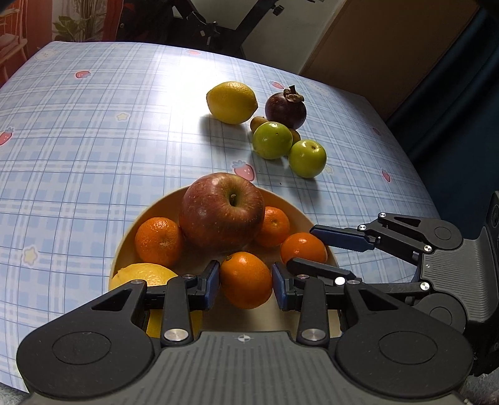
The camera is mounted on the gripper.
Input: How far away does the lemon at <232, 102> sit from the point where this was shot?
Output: 25.2 centimeters
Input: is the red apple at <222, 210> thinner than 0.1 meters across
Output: Yes
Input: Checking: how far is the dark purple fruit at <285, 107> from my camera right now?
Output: 28.1 centimeters
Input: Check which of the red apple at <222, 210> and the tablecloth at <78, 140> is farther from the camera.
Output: The tablecloth
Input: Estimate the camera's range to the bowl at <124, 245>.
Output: 14.9 centimeters
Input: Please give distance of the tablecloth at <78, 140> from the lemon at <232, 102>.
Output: 18.4 centimeters
